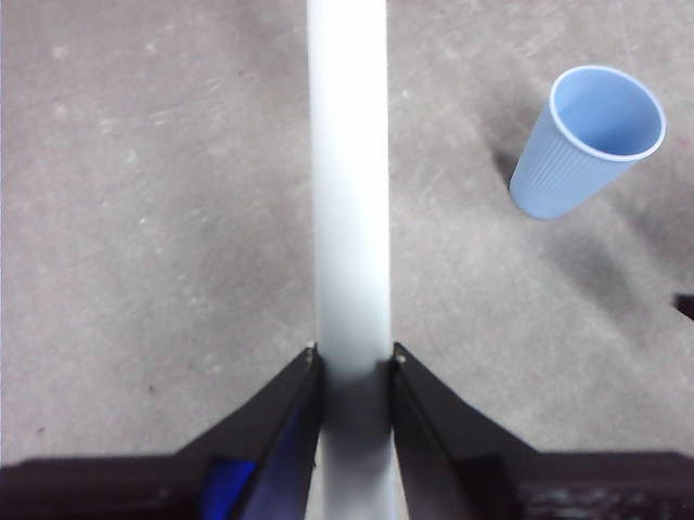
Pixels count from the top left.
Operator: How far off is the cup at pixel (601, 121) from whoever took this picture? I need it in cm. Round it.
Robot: 39 cm
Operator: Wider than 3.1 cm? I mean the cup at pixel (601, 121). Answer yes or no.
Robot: yes
